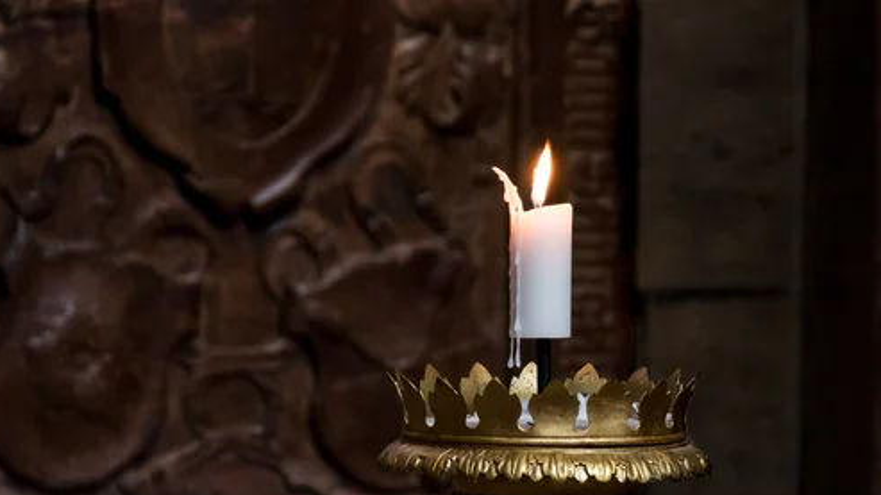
<question>Can you tell how far the burning candle seen at column 538, row 261 is from the camera (centimetres)?</question>
<answer>The camera is 133 centimeters from the burning candle seen at column 538, row 261.</answer>
<question>Distance, the candle flame seen at column 542, row 177 to the scalloped rim of candlestick seen at column 547, row 427 (centimetres)?</question>
<answer>approx 20 centimeters</answer>
<question>Please compute the straight-line distance between pixel column 603, row 465 and the burning candle seen at column 538, row 261. Use centimetres.</question>
<answer>That's roughly 13 centimeters.</answer>
<question>Compute the depth of the candle flame seen at column 542, row 177 in camera coordinates. Use centimetres.</question>
<answer>About 142 centimeters from the camera.</answer>
<question>Looking at this photo, what's the depth of pixel column 597, row 474 (centimetres)?</question>
<answer>Depth: 128 centimeters.</answer>
<question>What's the range from the camera to the scalloped rim of candlestick (centimetres)?</question>
<answer>Roughly 129 centimeters from the viewpoint.</answer>
<question>is pixel column 603, row 465 further away than 73 centimeters from cam
(yes/no)</question>
<answer>Yes.</answer>
<question>How far is pixel column 663, row 436 from where the picture was taken (centimetres)?</question>
<answer>Pixel column 663, row 436 sits about 131 centimeters away.</answer>
